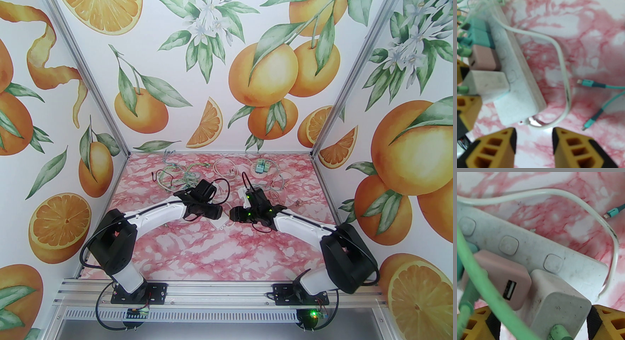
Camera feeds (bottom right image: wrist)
Question: How far to go forward till I'm level with the white socket strip near (529,239)? Give it in centimetres.
Answer: Roughly 6 cm.

Question: Is the pink plug near (502,271) sitting left or right of the fingertips?
Answer: Left.

Question: How far sideways, vertically and forward or back is the white plug near (558,300) from the tool tip? Give it in centimetres.
Answer: Right by 1 cm; up by 2 cm; back by 1 cm.

Question: Is my end effector aligned on the white socket strip near (529,239) inside 5 cm?
Answer: Yes.

